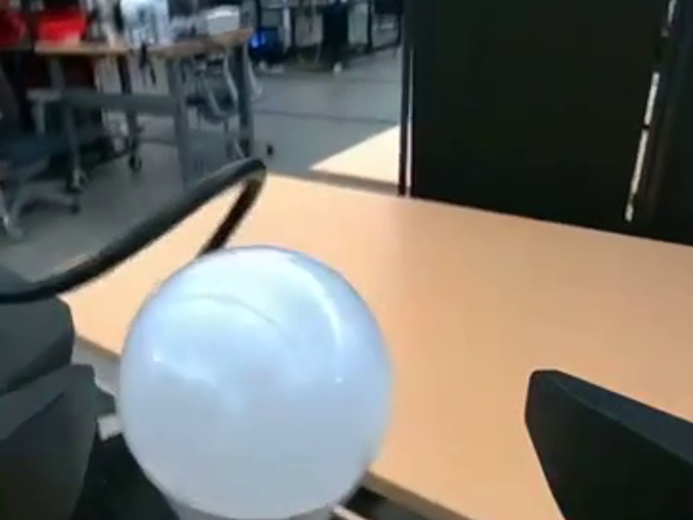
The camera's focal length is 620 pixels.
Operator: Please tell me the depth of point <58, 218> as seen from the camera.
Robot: ~349 cm
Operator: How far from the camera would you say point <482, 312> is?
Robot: ~91 cm
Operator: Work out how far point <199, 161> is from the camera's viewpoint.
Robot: ~391 cm
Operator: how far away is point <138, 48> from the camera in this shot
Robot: ~319 cm
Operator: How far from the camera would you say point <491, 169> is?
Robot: ~131 cm
